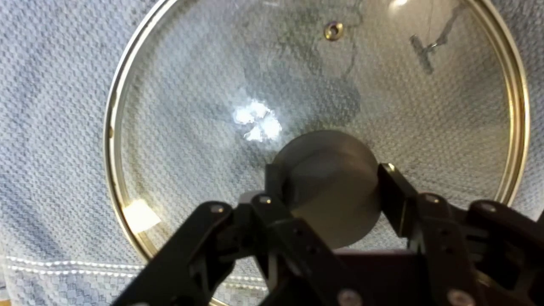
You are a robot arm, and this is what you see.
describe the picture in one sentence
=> A black gripper is at the dark round knob of a clear glass lid with a gold-toned rim, lying on a light blue-grey textured cloth.
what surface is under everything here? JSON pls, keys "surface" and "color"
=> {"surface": "textured cloth", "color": "light blue-grey"}
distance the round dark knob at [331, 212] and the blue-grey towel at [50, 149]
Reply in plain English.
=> Taking depth into account, the round dark knob at [331, 212] and the blue-grey towel at [50, 149] are 20.5 cm apart.
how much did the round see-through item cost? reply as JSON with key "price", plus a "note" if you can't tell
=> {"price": null, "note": "can't tell the price from a photo"}
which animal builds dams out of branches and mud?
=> the beaver
